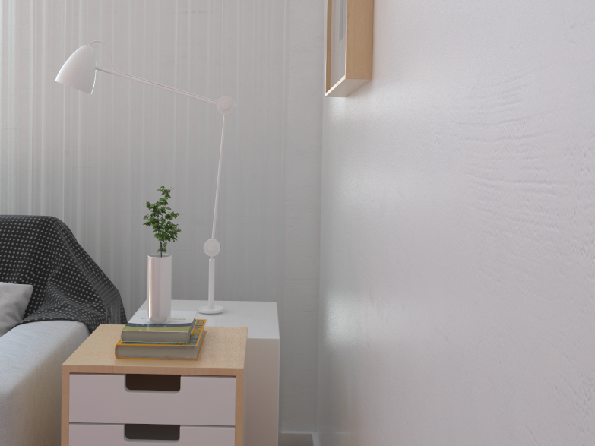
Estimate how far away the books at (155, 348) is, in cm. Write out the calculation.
Endpoints: (118, 341), (202, 341)
True size ≈ 18.0 cm
Apparent size = 202 − 118 = 84 px
Focal length ≈ 670 px
Distance from the camera = focal length × true size / apparent size = 670 × 18.0 / 84 = 143.6 cm
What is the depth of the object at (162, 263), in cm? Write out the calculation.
Endpoints: (159, 187), (167, 320)
True size ≈ 28.1 cm
Apparent size = √((167 − 159)² + (320 − 187)²) = 133 px
Distance from the camera = focal length × true size / apparent size = 670 × 28.1 / 133 = 141.6 cm
